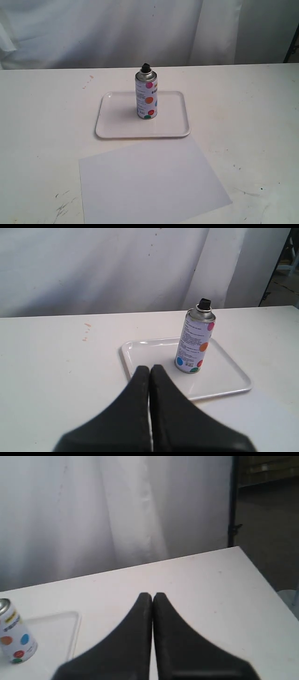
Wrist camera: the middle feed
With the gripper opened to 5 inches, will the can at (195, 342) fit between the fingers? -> yes
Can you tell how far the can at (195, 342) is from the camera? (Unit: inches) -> 19.1 inches
